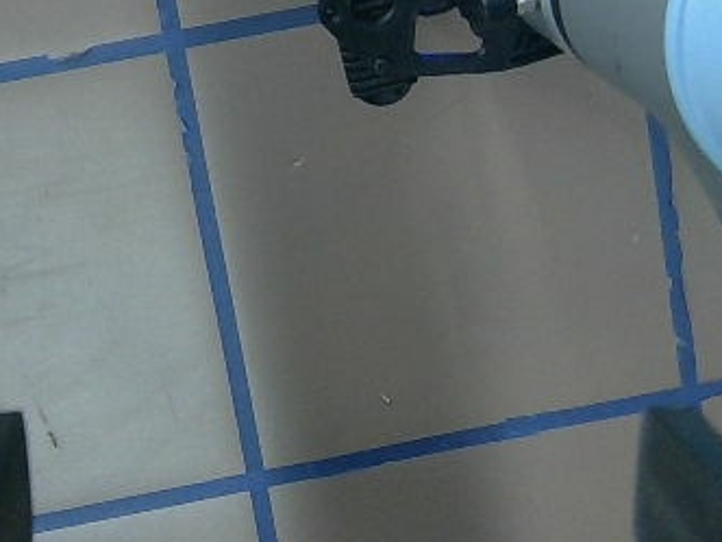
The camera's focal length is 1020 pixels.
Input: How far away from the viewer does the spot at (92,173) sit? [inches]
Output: Roughly 20 inches.
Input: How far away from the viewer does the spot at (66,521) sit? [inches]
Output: Roughly 21 inches.
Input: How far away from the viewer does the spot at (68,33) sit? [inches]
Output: Roughly 19 inches.
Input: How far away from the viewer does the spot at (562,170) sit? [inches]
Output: Roughly 21 inches.
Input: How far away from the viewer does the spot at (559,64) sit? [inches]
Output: Roughly 21 inches.
